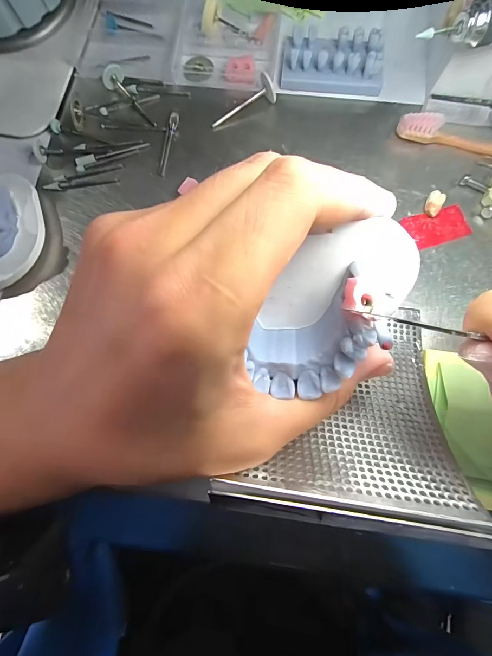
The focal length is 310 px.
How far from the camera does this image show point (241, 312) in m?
0.076

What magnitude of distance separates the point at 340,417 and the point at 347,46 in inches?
9.71

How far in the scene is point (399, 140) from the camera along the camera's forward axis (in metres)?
0.208

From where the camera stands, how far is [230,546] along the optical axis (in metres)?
0.269

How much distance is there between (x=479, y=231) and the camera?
0.635ft

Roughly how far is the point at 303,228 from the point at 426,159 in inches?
7.26

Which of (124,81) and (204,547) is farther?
(204,547)

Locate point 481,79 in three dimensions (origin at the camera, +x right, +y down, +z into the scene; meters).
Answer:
(0.150, -0.158, 0.198)

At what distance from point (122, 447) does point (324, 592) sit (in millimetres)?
253

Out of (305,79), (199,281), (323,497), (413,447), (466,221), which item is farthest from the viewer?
(305,79)

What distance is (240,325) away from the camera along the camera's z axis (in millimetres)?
78

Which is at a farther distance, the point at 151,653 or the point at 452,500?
the point at 151,653

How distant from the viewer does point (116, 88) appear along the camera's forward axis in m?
0.223

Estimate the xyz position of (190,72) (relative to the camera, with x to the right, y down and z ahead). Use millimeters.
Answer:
(-40, -184, 224)

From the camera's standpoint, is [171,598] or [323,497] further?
[171,598]

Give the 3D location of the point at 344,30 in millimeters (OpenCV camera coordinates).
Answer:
(66, -200, 209)

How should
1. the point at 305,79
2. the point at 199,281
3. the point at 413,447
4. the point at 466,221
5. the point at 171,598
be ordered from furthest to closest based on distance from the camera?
the point at 171,598
the point at 305,79
the point at 466,221
the point at 413,447
the point at 199,281

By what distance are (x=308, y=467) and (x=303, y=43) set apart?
269 mm

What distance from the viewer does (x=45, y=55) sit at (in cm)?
22.5

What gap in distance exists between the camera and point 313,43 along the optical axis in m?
0.215

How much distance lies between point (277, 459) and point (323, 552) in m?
0.200

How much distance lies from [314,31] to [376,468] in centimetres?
27.2

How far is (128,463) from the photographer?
0.099m
